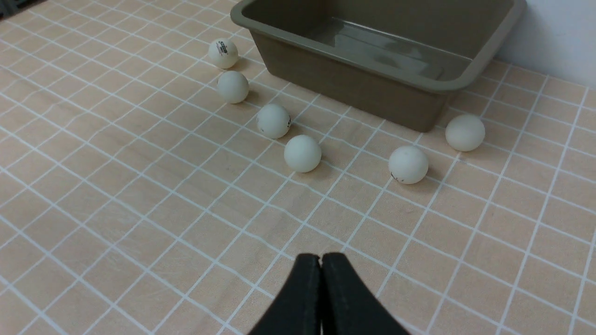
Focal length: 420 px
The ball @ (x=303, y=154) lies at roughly 43.7 cm from the camera.
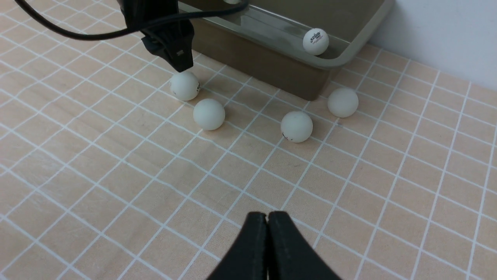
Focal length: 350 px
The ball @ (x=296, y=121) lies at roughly 42.2 cm from the camera.
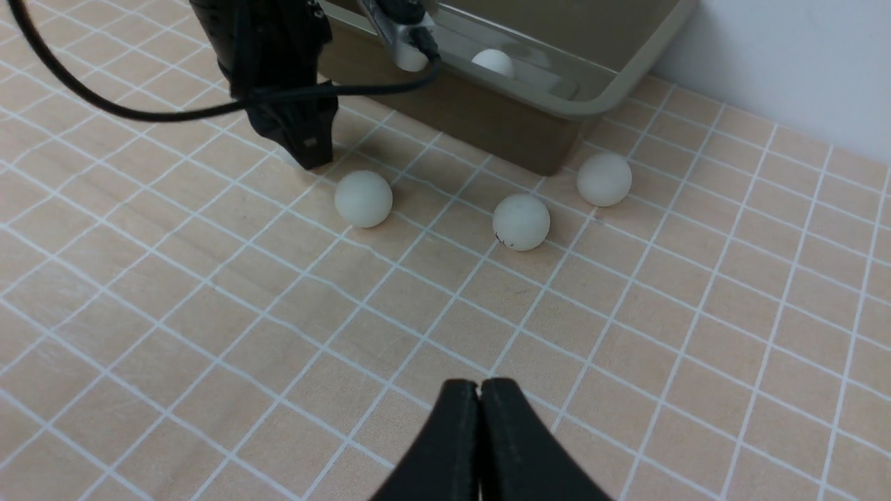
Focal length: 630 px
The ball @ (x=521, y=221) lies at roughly 42.1 cm from the camera.
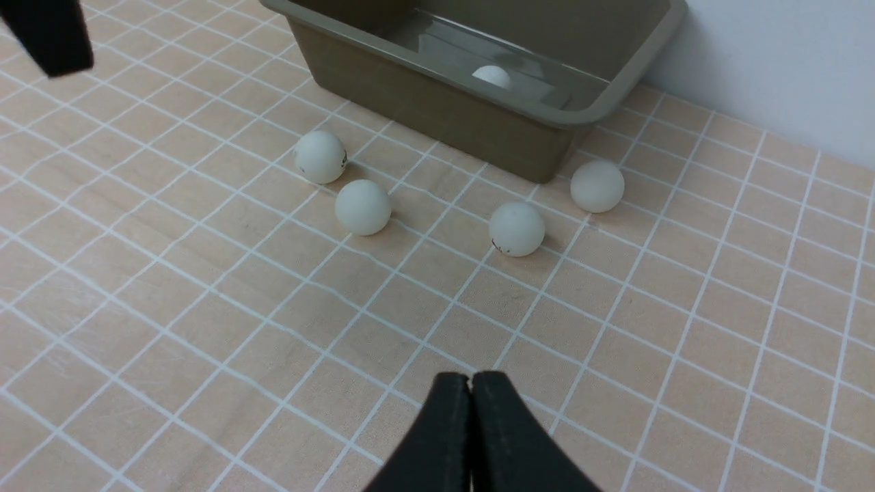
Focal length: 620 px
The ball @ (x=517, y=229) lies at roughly 42.4 cm from the camera.
